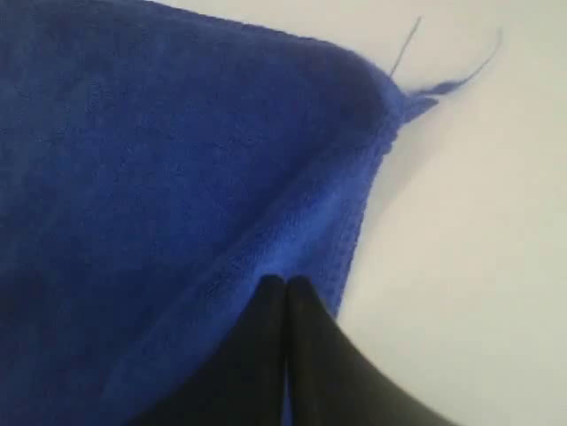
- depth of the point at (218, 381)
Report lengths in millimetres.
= 69
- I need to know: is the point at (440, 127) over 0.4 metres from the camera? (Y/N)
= N.
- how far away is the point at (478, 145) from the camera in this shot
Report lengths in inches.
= 6.1
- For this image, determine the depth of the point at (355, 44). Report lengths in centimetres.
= 17.4
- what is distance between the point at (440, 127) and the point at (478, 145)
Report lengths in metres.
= 0.014
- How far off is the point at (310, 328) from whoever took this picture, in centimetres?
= 8.8
